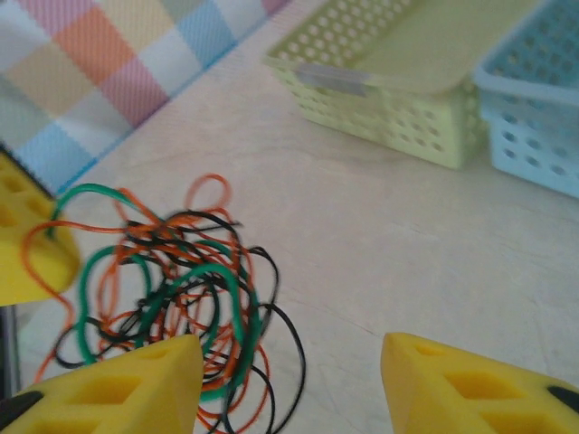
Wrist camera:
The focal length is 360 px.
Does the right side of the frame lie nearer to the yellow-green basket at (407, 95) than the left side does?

Yes.

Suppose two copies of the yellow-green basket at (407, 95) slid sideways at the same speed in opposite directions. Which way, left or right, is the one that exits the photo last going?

Left.

